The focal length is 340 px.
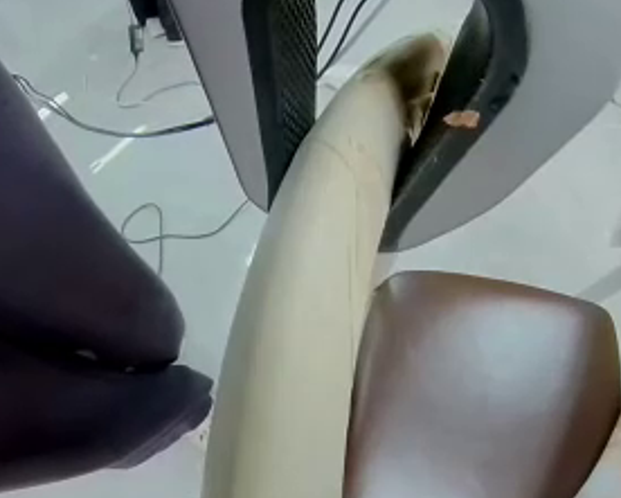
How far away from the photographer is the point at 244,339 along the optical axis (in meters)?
0.077

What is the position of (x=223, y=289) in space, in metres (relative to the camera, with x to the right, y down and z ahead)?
(-0.213, 0.095, 0.814)

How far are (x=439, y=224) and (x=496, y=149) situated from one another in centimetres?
4.0

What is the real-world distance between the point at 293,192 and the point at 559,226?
120.2 centimetres

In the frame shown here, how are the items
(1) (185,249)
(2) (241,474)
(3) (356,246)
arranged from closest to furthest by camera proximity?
(2) (241,474), (3) (356,246), (1) (185,249)

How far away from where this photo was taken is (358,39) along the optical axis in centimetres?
137.8

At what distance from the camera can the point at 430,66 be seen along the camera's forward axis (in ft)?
0.434

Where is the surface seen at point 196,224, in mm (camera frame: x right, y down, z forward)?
(-309, -76, 914)

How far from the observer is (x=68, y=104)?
1.277 meters

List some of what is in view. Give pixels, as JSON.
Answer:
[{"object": "seat", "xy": [487, 390]}]

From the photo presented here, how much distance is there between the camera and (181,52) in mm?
1390

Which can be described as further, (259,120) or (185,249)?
(185,249)

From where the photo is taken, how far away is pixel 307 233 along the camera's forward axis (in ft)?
0.300

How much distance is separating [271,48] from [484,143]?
61 millimetres

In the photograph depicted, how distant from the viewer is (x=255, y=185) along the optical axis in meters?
0.127

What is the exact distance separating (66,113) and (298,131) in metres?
1.620

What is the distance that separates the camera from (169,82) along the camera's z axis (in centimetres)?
127.9

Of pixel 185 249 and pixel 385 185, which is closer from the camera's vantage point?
pixel 385 185
